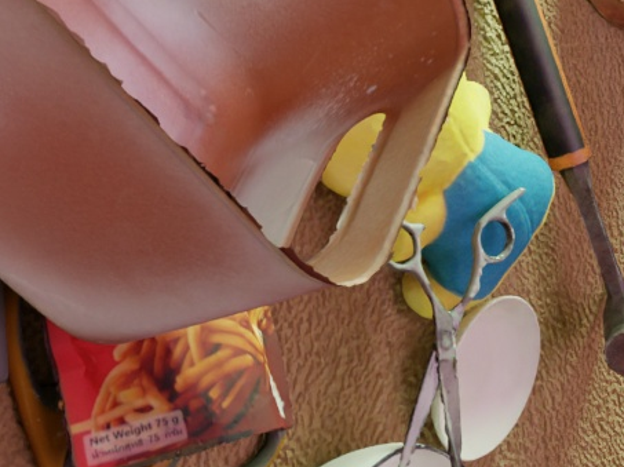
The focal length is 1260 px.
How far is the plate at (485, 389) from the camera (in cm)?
77.9
